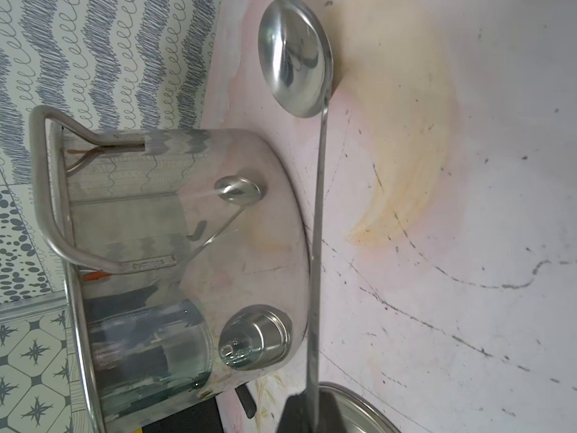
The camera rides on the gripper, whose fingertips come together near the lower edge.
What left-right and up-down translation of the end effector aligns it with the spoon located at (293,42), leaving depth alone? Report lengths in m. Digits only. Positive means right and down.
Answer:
-0.011, -0.085
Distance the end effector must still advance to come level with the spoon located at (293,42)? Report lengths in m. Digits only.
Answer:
0.186
